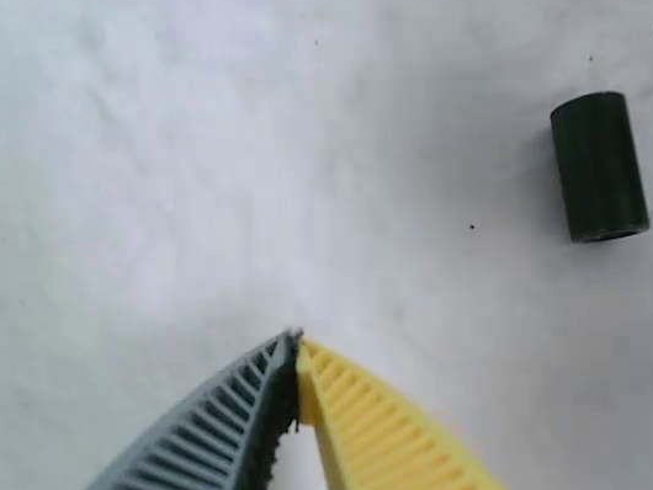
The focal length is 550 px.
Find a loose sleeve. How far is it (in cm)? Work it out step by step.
Pixel: (599, 165)
Opposite edges: (584, 95), (612, 239)
Span in pixels = √((612 - 584)² + (239 - 95)²) = 147 px
Real span ≈ 3.8 cm
Depth = focal length × real span / span in pixels = 550 × 3.8 / 147 = 14.2 cm
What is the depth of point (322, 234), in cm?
15.7
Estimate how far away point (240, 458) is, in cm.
9.3
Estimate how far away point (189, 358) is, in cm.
15.3
